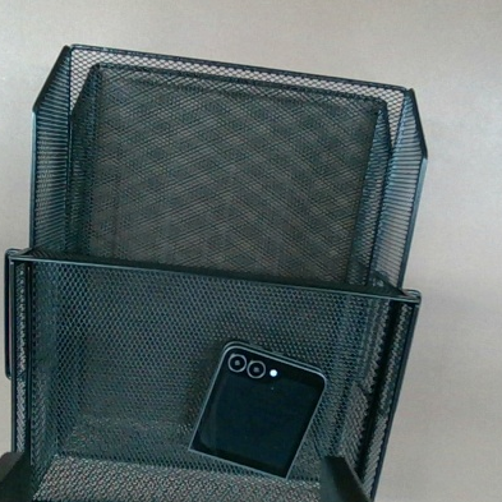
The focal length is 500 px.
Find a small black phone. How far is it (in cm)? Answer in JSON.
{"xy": [262, 401], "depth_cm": 32.7}
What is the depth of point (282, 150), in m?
0.42
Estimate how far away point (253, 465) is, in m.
0.34
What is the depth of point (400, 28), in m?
0.40
